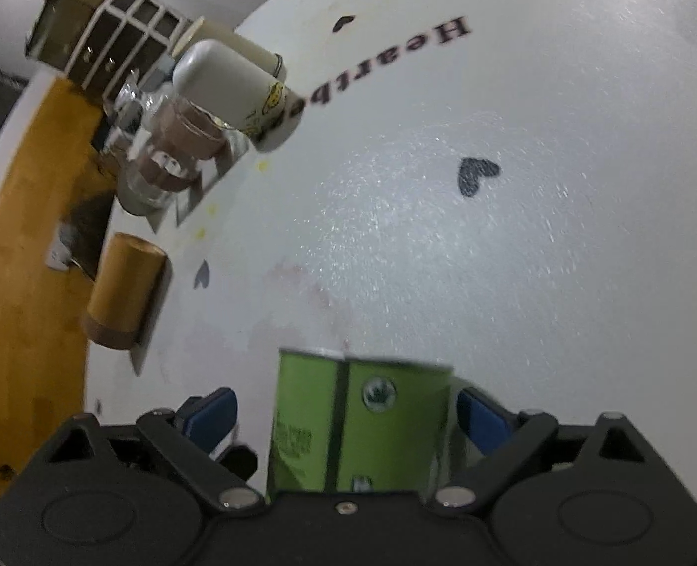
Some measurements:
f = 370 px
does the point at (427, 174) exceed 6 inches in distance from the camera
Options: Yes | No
Yes
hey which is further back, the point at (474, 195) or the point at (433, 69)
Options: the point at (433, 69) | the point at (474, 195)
the point at (433, 69)
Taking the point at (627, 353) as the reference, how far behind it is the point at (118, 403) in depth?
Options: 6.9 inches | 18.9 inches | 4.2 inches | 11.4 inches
11.4 inches
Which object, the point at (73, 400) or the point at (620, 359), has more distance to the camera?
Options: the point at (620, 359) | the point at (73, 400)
the point at (73, 400)
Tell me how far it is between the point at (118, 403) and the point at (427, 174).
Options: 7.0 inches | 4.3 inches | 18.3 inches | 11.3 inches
18.3 inches
